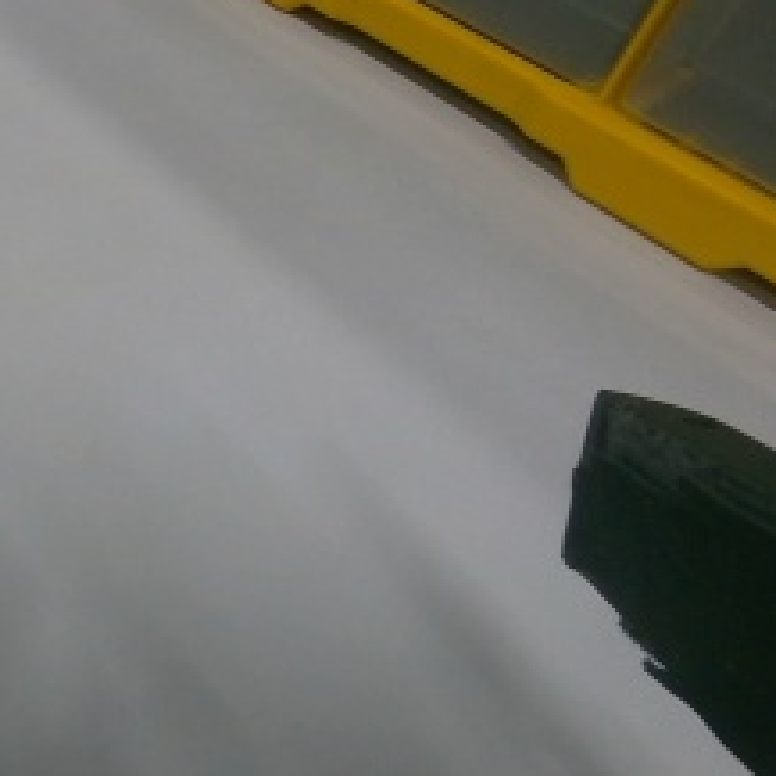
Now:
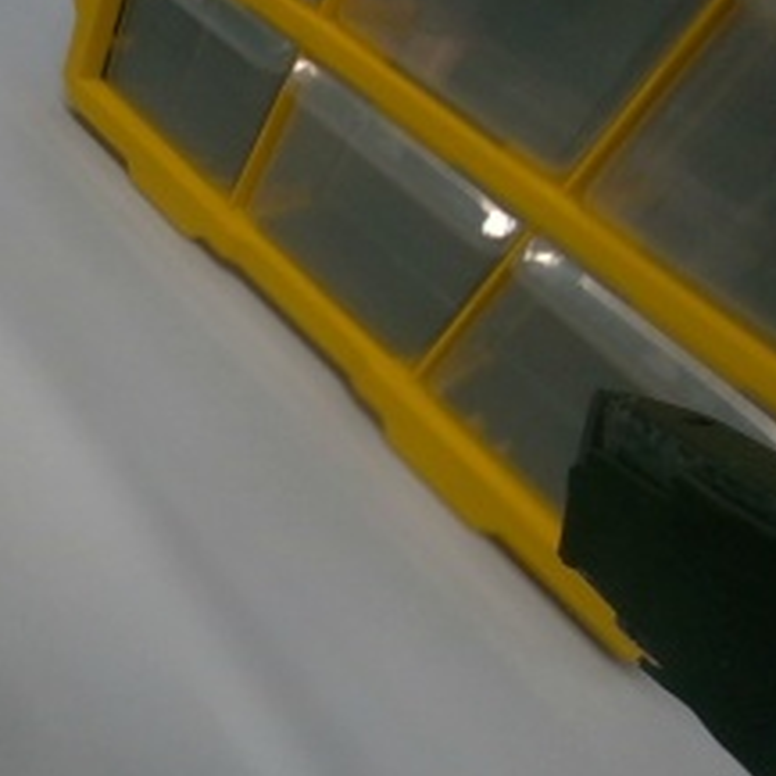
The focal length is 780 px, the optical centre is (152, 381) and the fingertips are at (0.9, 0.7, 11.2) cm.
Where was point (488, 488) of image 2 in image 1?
[729, 206]
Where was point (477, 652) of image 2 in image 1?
[750, 398]
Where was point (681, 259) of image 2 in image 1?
out of view
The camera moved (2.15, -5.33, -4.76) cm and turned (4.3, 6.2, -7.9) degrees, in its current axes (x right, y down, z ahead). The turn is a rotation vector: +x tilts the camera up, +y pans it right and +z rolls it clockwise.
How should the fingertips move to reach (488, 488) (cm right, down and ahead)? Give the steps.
Same point in image 1: (729, 206)
Lens distortion: small
With the camera's turn undone = (729, 206) rotated by (-4.3, -6.2, 7.9) degrees = (616, 345)
Parallax in y = 345 - 488 = -143 px
Pixels from centre = 345 - 381 = -36 px
Depth = (focal length · move down - pixels from centre · move ahead) / parallax = (780 · (-5.33) - (-36) · (-4.76)) / (-143) = (-4157.4 - 171.36) / (-143) = -4328.76 / (-143) = 30.3 cm
Right of the camera = (x - centre x) · depth / focal length = (488 - 152) · 30.3 / 780 = 13.1 cm
Down from the camera = (y - centre y) · depth / focal length = (488 - 381) · 30.3 / 780 = 4.2 cm
Offset = (right, down, depth) - fingertips = (13.1, 4.2, 30.3) - (0.9, 0.7, 11.2) = (12.2, 3.5, 19.1) cm
Between the fingers? no
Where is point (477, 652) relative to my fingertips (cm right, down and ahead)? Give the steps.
Same point in image 1: (750, 398)
Lens distortion: small
With the camera's turn undone = (750, 398) rotated by (-4.3, -6.2, 7.9) degrees = (619, 525)
Parallax in x = 619 - 477 = 142 px
Pixels from centre = 619 - 152 = 467 px
Depth = (focal length · move right - pixels from centre · move ahead) / parallax = (780 · 2.15 - 467 · (-4.76)) / 142 = (1677 - (-2222.92)) / 142 = 3899.92 / 142 = 27.5 cm
Right of the camera ≈ 11.5 cm
Down from the camera ≈ 9.7 cm
Offset = (right, down, depth) - fingertips = (11.5, 9.7, 27.5) - (0.9, 0.7, 11.2) = (10.6, 9.0, 16.3) cm
Between the fingers? no
